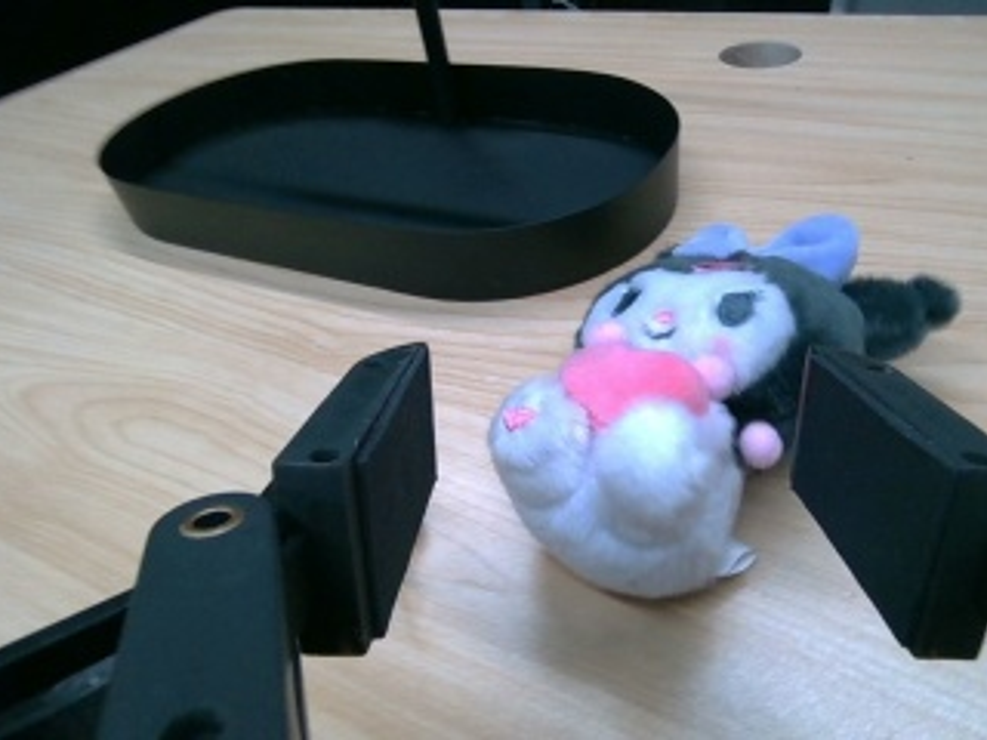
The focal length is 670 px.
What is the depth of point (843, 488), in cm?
8.8
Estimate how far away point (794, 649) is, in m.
0.14
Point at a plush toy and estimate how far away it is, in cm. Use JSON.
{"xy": [630, 433], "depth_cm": 12.9}
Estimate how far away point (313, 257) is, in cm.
27.1
